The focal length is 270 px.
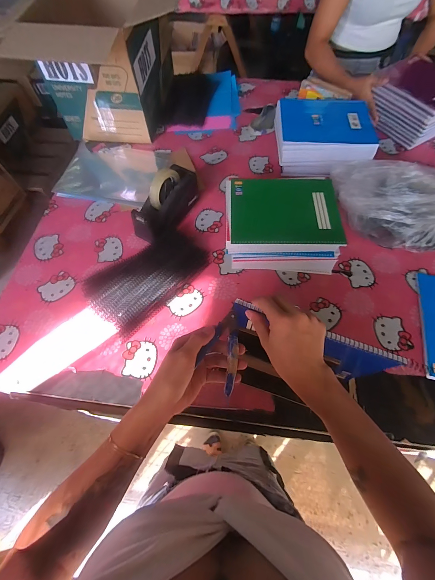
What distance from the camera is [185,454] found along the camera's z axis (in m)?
0.605

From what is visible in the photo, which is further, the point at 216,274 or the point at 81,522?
the point at 216,274

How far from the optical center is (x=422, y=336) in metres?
0.581

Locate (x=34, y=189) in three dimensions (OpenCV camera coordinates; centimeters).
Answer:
(-128.9, -70.9, 186.5)

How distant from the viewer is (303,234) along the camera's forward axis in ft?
1.935

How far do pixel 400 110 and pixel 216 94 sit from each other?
2.093 ft

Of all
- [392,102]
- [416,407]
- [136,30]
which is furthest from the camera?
[392,102]

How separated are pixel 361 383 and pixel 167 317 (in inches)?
17.06

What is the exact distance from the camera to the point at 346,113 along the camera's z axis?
764 mm

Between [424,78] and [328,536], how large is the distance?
193.6 centimetres

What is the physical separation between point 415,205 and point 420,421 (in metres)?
0.462

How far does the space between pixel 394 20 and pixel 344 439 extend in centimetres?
135.8

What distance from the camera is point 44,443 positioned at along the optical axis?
4.283ft

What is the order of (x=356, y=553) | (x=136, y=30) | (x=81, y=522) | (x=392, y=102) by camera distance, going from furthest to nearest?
1. (x=356, y=553)
2. (x=392, y=102)
3. (x=136, y=30)
4. (x=81, y=522)

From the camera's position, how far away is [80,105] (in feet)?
2.686

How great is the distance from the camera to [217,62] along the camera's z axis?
205.1 cm

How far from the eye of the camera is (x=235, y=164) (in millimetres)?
851

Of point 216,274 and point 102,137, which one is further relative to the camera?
point 102,137

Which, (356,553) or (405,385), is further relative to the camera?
(356,553)

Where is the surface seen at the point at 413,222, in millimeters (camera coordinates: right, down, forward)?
(463, -158, 624)

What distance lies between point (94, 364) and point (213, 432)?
965 millimetres

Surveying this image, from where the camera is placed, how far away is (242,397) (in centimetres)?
53.5

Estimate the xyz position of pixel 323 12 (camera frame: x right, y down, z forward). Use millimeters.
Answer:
(349, -913, 873)
